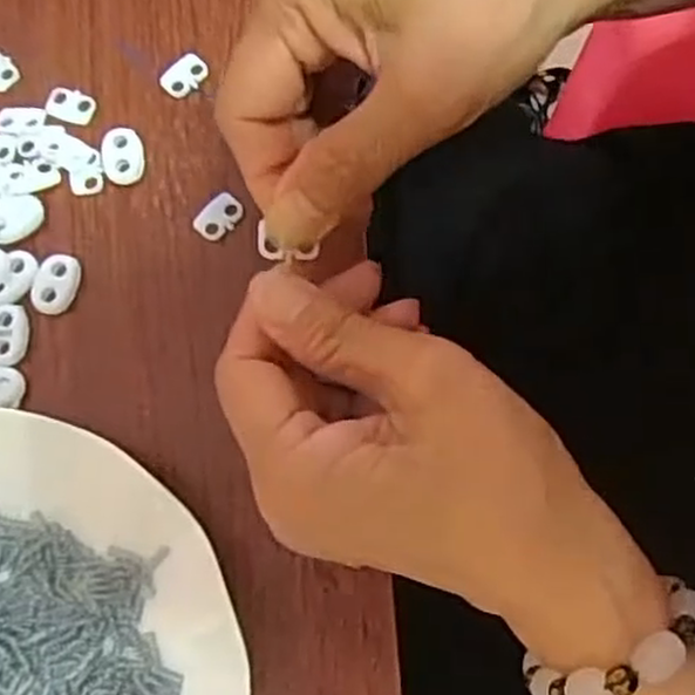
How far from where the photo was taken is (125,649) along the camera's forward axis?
0.292 m

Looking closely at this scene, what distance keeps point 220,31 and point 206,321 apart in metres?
0.123

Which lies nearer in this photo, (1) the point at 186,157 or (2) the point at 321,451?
(2) the point at 321,451

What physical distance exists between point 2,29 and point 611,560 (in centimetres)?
30.7

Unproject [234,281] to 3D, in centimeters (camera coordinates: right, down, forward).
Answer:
(-4.3, -2.5, 33.1)

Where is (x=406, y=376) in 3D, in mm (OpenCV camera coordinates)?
(16, 8, 229)

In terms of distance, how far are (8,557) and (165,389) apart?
76 millimetres

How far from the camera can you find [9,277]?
1.068ft

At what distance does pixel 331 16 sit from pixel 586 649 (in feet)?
0.597

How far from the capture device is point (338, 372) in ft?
0.796

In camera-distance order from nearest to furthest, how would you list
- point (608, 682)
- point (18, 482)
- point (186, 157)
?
point (608, 682) → point (18, 482) → point (186, 157)

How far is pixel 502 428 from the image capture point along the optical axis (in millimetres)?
228

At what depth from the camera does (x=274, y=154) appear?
25.4cm

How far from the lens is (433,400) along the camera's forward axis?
0.228m

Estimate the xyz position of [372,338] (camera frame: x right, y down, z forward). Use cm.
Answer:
(0.7, -0.3, 23.8)

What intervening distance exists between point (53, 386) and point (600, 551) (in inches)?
8.07

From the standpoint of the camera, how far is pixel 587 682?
0.742 ft

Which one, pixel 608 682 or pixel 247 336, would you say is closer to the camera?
pixel 608 682

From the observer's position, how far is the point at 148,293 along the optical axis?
331mm

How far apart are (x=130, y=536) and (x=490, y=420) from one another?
137 mm

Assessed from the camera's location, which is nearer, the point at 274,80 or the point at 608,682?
the point at 608,682

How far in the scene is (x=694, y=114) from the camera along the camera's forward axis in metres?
0.446

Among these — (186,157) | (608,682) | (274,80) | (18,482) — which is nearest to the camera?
(608,682)
